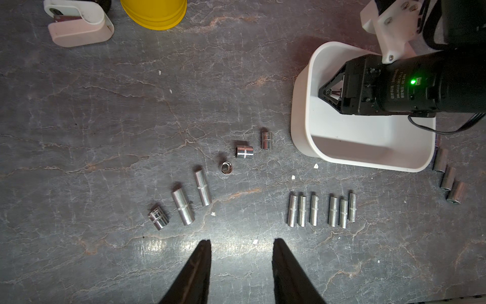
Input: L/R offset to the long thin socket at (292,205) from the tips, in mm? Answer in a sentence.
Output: To line the gripper up with the long thin socket at (292,205), it needs to move 85 mm right.
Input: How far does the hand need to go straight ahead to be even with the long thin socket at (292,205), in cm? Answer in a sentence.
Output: The remaining forward travel before the fingers are even with the long thin socket at (292,205) is 15.1 cm.
